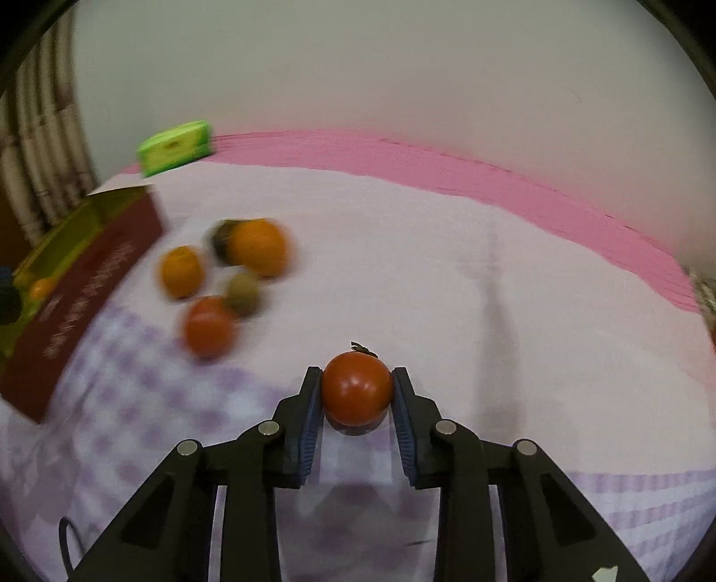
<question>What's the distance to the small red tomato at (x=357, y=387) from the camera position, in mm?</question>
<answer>91 millimetres</answer>
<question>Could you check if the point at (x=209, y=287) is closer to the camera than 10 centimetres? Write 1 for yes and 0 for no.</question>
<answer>0</answer>
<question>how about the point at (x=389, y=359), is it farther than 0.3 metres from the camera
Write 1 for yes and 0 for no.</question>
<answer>0</answer>
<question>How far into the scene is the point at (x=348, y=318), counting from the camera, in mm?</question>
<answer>154 millimetres</answer>
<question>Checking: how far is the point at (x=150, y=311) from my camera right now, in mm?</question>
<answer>150 millimetres</answer>
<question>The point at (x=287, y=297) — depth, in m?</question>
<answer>0.162 metres</answer>
